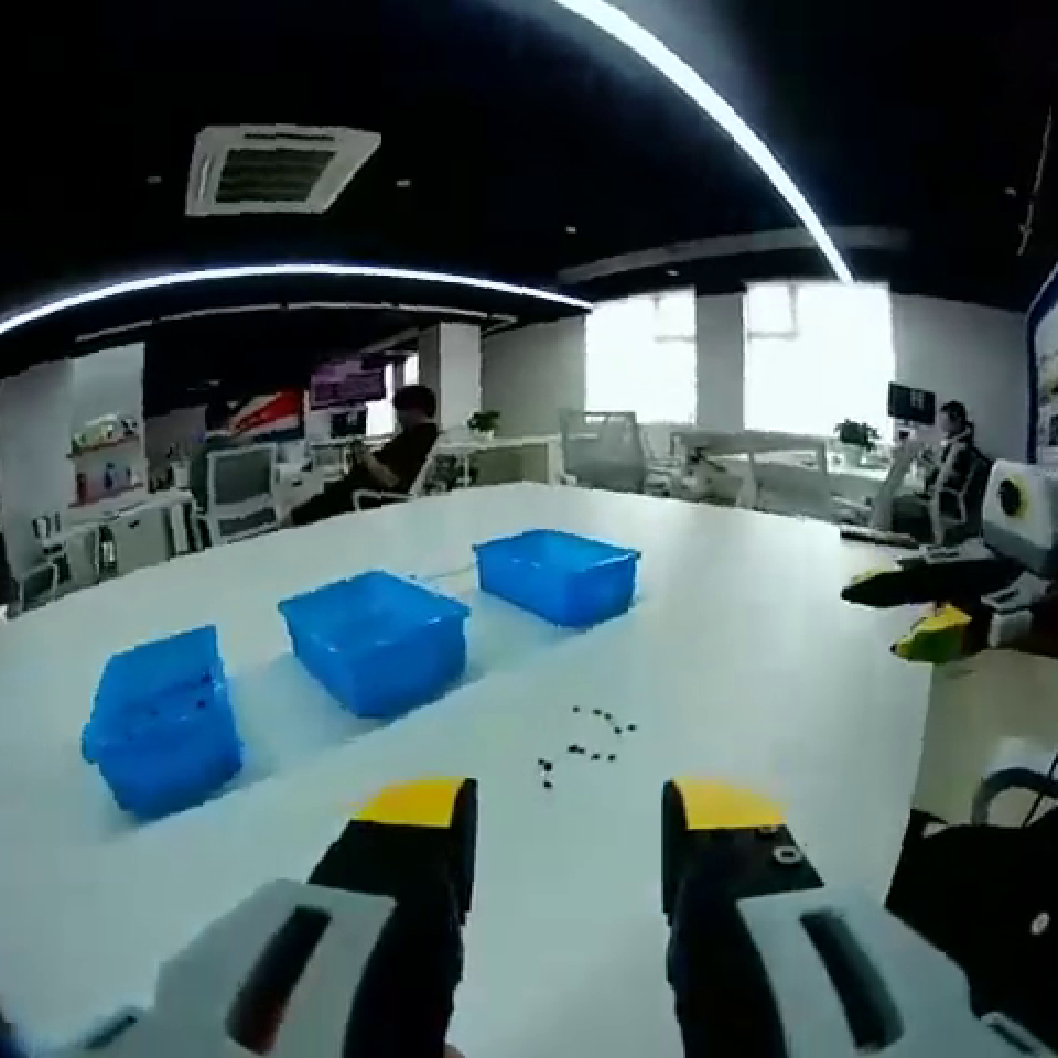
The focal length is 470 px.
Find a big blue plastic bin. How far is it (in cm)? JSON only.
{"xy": [574, 583], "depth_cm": 43.8}
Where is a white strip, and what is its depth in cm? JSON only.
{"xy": [466, 281], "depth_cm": 362.7}
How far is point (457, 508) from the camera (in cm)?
101.4
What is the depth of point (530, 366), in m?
5.033
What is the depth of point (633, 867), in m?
0.190
